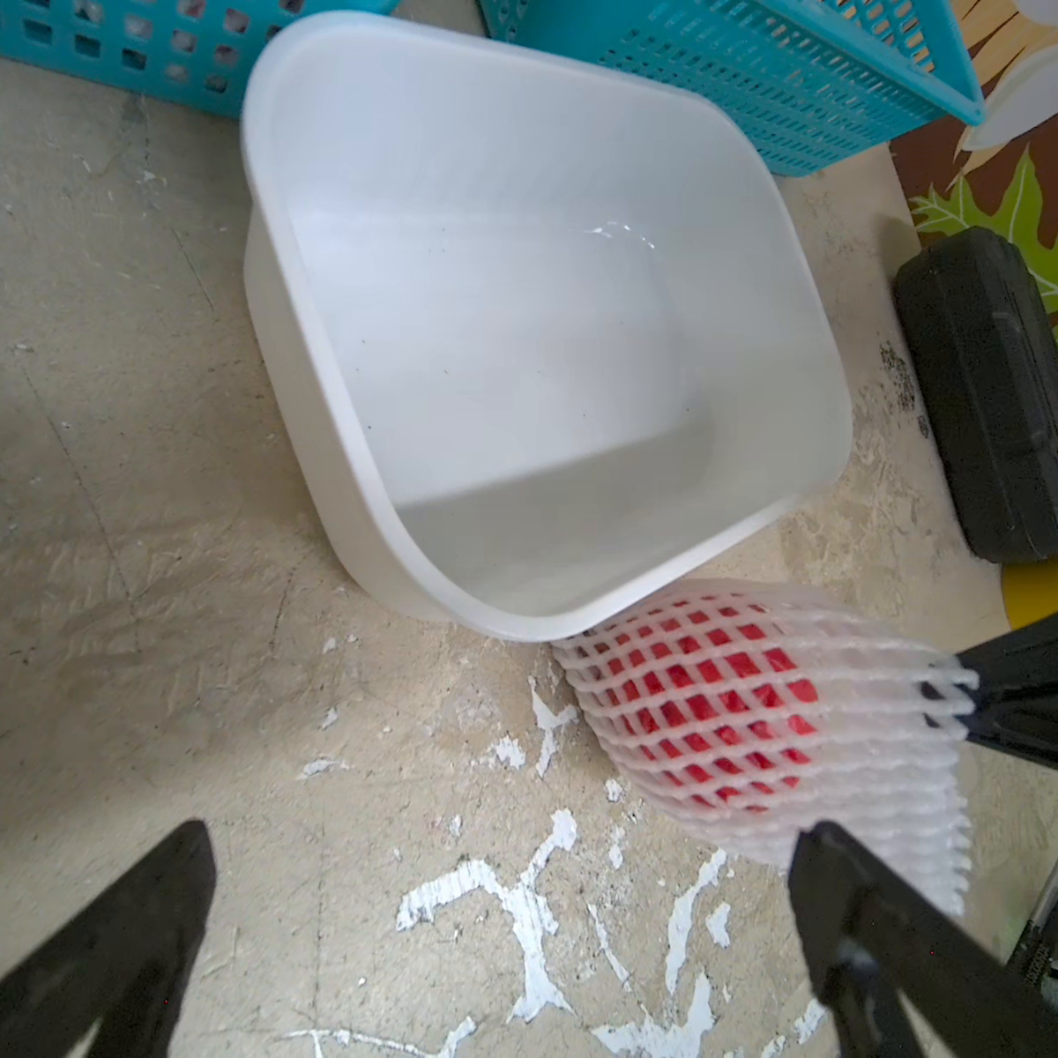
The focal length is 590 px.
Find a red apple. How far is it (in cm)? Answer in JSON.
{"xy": [699, 705], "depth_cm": 17.9}
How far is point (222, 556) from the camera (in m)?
0.170
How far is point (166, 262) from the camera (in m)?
0.179
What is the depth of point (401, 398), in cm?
21.1
